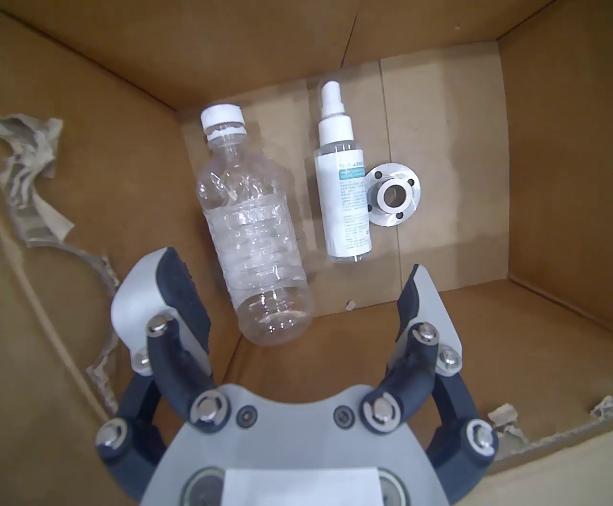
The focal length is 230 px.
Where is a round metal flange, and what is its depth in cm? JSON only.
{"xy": [392, 187], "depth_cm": 19.8}
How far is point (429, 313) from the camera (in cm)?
9.5
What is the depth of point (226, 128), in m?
0.164
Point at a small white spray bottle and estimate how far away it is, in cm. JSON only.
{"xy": [339, 157], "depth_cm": 17.2}
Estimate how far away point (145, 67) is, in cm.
13.3
